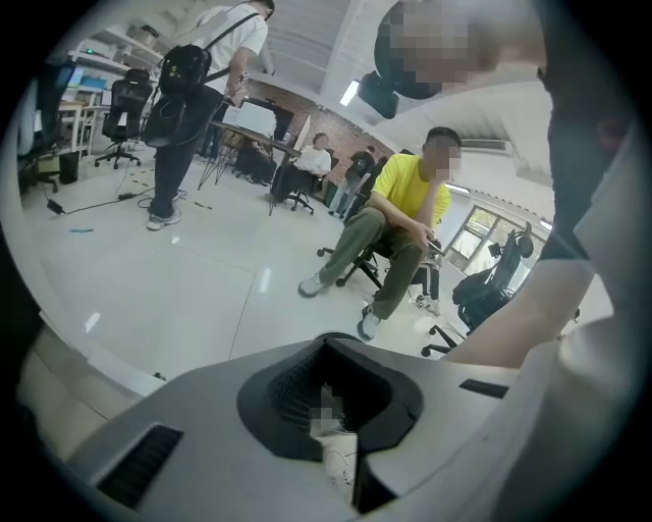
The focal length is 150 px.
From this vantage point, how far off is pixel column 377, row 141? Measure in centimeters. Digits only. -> 367.3
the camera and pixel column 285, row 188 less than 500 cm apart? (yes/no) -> Yes
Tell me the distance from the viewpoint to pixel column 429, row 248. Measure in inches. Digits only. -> 25.4
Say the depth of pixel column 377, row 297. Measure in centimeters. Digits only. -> 86.7
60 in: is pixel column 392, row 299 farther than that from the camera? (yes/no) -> No
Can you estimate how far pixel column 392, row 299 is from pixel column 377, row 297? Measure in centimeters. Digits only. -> 9.6
